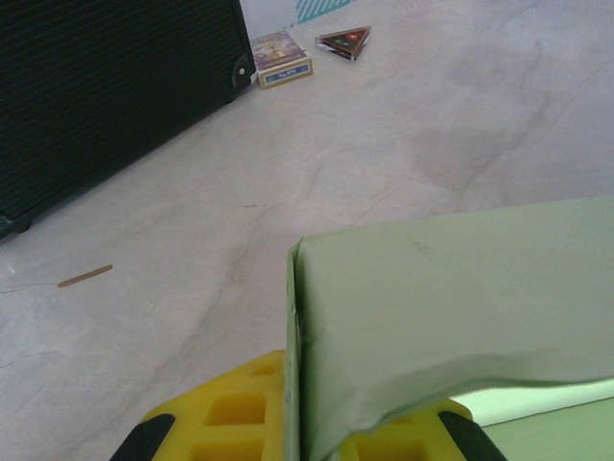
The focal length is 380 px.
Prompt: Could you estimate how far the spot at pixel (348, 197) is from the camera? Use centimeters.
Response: About 28.7 centimeters from the camera.

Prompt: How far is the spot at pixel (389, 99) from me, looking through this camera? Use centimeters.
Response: About 36.0 centimeters from the camera.

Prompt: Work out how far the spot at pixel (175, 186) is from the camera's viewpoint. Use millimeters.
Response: 324 millimeters from the camera.

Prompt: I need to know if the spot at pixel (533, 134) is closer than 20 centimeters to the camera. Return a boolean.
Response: false

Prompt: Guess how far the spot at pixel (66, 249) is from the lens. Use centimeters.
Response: Roughly 29.6 centimeters.

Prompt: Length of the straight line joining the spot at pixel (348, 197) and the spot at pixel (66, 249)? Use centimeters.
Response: Approximately 22.5 centimeters.

